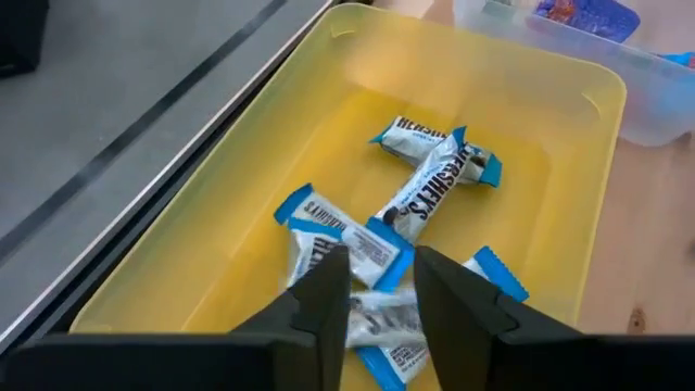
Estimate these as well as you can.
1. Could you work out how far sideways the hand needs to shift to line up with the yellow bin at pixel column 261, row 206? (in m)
Approximately 0.072 m left.
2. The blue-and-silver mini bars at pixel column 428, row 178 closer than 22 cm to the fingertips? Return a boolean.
true
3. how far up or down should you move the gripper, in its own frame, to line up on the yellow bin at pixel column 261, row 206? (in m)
The gripper should go 0.032 m down.
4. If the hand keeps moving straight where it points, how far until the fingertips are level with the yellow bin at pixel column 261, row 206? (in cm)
12.8 cm ahead.
